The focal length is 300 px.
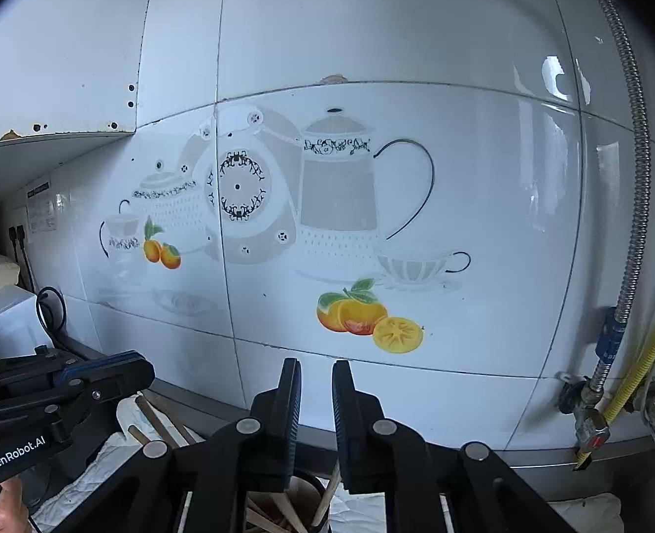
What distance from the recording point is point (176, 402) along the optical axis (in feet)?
1.169

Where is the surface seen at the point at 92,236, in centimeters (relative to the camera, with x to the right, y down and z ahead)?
(-35.6, -5.3, 35.7)

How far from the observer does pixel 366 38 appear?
0.201 metres

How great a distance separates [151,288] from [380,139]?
1.050 ft

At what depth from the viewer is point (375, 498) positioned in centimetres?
28.9

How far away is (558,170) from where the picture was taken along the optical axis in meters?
0.186

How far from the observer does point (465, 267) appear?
23.3 cm

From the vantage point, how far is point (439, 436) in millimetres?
285

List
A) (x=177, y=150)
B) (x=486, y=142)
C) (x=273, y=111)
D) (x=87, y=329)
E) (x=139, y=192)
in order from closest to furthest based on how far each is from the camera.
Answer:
1. (x=486, y=142)
2. (x=273, y=111)
3. (x=177, y=150)
4. (x=139, y=192)
5. (x=87, y=329)

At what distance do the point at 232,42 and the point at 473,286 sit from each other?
1.051 ft

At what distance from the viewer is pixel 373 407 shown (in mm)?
89

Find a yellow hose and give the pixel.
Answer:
(646,359)

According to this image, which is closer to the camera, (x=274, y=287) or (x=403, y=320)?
(x=403, y=320)

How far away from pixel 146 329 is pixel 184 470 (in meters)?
0.384

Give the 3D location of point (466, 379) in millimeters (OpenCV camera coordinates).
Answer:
(138, 107, 258)

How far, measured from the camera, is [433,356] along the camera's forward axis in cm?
26.2

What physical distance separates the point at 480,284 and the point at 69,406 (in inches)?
11.35

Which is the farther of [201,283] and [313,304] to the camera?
[201,283]
